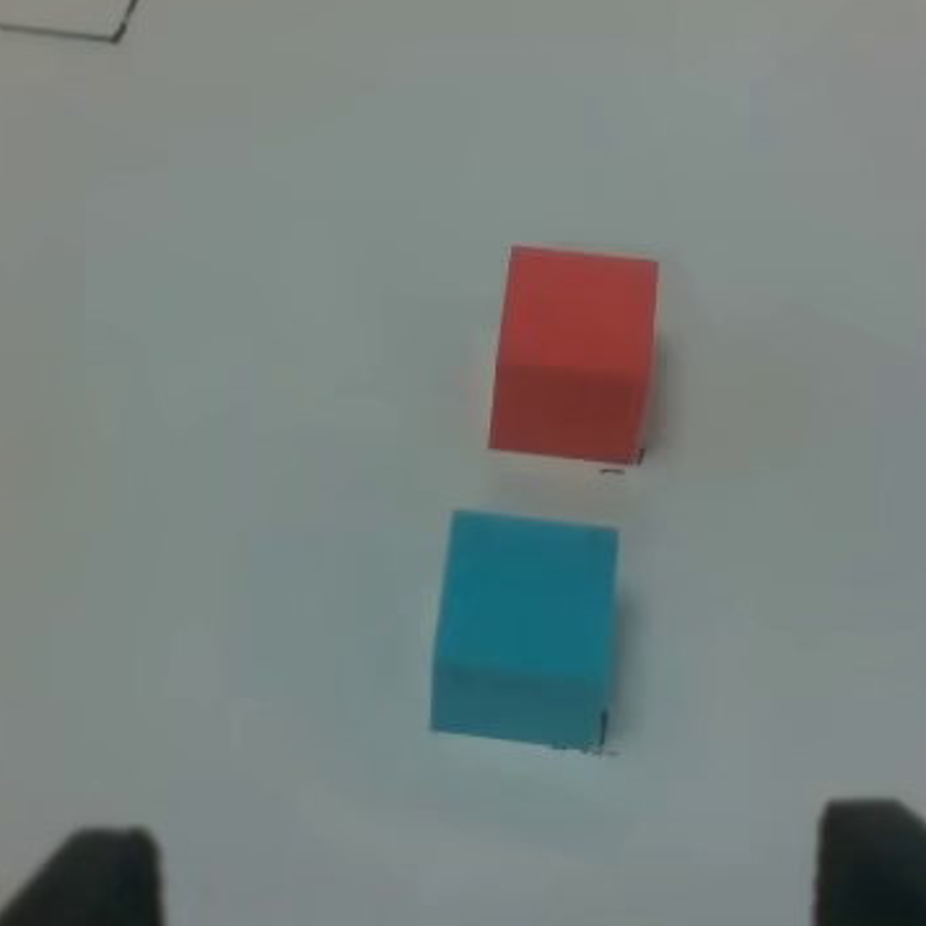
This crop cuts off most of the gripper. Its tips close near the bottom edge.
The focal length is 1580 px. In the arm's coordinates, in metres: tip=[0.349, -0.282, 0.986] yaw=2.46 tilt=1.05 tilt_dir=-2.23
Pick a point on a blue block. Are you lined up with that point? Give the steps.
Blue block: pixel (525, 639)
Spot straight below the gripper: below the image
Offset right in the image ≈ 0.023 m
Offset up in the image ≈ 0.146 m
Image right, in the arm's axes = (cos(yaw), sin(yaw)) = (cos(2.46), sin(2.46)) = (-0.777, 0.630)
Image up, in the arm's axes = (-sin(yaw), cos(yaw)) = (-0.630, -0.777)
Move = offset right · image right + offset up · image up = 0.023 · (-0.777, 0.630) + 0.146 · (-0.630, -0.777) = (-0.110, -0.099) m
Target = tip + move = (0.349, -0.282) + (-0.110, -0.099) = (0.239, -0.381) m
Distance to move = √((-0.110)² + (-0.099)²) = 0.148 m
Lined up (within 0.02 m)? 0.148 ≥ 0.02, so no
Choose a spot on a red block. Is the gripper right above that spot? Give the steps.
Red block: pixel (577, 335)
Spot straight below the gripper: below the image
Offset right in the image ≈ 0.041 m
Offset up in the image ≈ 0.233 m
Image right, in the arm's axes = (cos(yaw), sin(yaw)) = (cos(2.46), sin(2.46)) = (-0.777, 0.630)
Image up, in the arm's axes = (-sin(yaw), cos(yaw)) = (-0.630, -0.777)
Move = offset right · image right + offset up · image up = 0.041 · (-0.777, 0.630) + 0.233 · (-0.630, -0.777) = (-0.179, -0.155) m
Target = tip + move = (0.349, -0.282) + (-0.179, -0.155) = (0.170, -0.437) m
Distance to move = √((-0.179)² + (-0.155)²) = 0.237 m
Lined up (within 0.02 m)? 0.237 ≥ 0.02, so no
